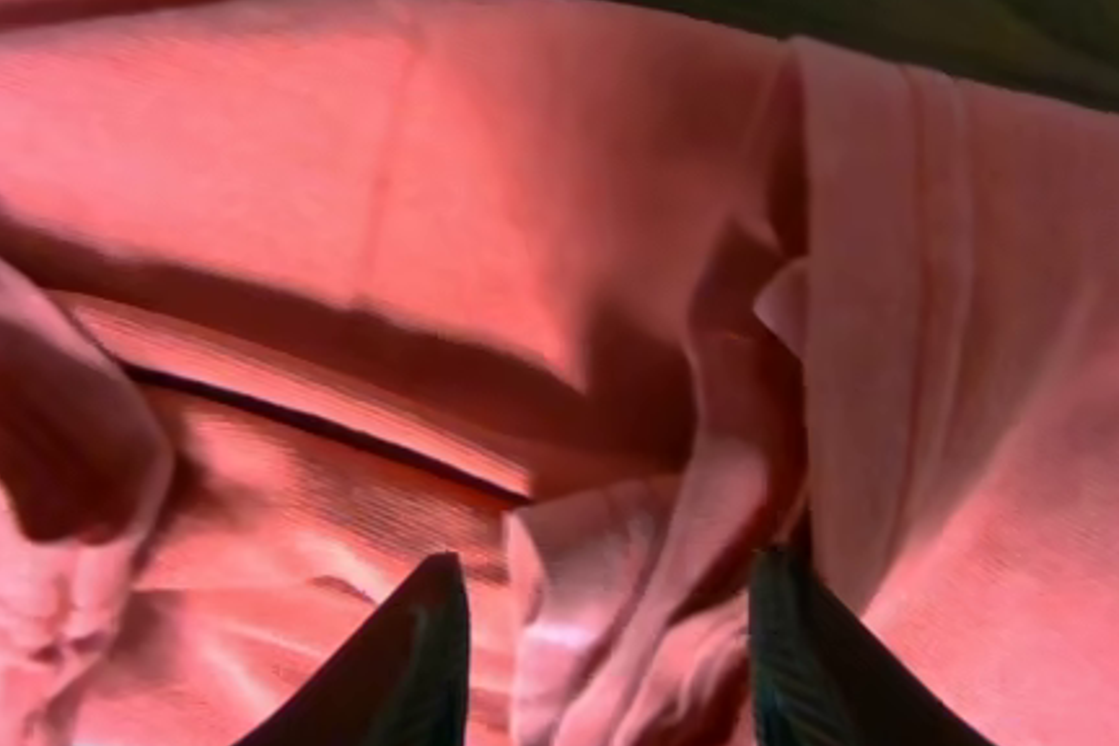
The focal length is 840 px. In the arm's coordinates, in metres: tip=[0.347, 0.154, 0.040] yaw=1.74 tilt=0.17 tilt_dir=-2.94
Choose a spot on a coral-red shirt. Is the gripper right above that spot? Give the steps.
Coral-red shirt: pixel (1078, 366)
Going straight down, the gripper lands at: (605, 462)
Gap right in the picture ≈ 0.072 m
Gap up in the picture ≈ 0.017 m
Picture right, in the arm's axes = (cos(yaw), sin(yaw)) = (cos(1.74), sin(1.74)) = (-0.168, 0.986)
Picture up, in the arm's axes = (-sin(yaw), cos(yaw)) = (-0.986, -0.168)
Move = gap right * picture right + gap up * picture up = 0.072 * (-0.168, 0.986) + 0.017 * (-0.986, -0.168) = (-0.029, 0.068) m
New position = tip + move = (0.347, 0.154) + (-0.029, 0.068) = (0.318, 0.222) m
Length of the move = sqrt((-0.029)^2 + 0.068^2) = 0.074 m
Lined up (within 0.02 m)? 0.074 >= 0.02, so no
